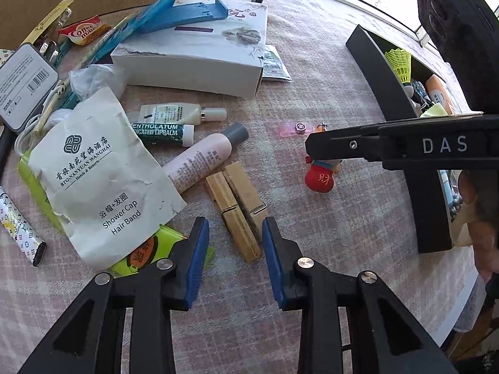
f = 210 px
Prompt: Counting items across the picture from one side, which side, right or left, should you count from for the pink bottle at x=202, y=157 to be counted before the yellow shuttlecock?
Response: Left

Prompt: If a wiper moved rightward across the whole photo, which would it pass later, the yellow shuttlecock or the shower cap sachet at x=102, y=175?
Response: The yellow shuttlecock

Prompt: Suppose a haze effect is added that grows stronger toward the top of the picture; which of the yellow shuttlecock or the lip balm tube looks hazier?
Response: The yellow shuttlecock

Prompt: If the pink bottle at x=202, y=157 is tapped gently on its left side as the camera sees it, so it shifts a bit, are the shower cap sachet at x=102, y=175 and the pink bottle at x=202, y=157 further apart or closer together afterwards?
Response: Further apart

